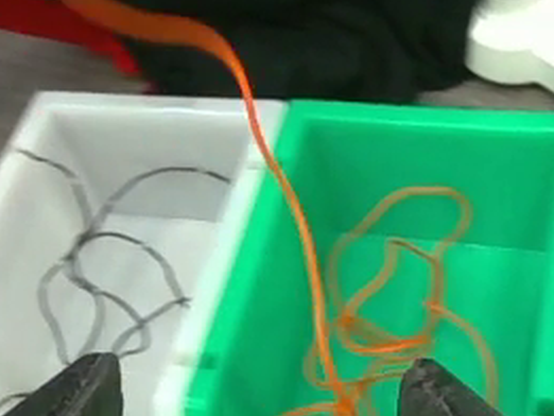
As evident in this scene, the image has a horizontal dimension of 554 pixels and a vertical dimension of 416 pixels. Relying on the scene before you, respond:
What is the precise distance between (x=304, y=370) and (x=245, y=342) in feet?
0.217

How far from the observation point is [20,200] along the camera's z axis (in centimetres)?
39.4

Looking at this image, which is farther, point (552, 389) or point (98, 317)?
point (98, 317)

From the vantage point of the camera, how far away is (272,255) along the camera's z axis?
347 millimetres

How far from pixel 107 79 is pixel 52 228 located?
0.500 feet

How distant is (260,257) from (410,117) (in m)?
0.083

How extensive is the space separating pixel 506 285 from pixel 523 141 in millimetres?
73

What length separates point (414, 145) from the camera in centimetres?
36.9

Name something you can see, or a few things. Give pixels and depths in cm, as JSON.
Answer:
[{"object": "green bin", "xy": [228, 361], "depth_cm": 31.3}]

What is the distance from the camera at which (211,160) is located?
40.9cm

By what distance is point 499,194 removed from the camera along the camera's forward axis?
0.378 meters

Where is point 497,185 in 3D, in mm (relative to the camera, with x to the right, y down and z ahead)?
(89, -9, 373)

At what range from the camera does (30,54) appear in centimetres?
57.2

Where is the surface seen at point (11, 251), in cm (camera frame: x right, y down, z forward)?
(-11.3, 1.9, 38.8)

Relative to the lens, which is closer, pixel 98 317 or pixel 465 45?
pixel 98 317

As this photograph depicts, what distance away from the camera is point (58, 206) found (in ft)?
1.362

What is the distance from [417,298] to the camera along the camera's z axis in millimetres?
398
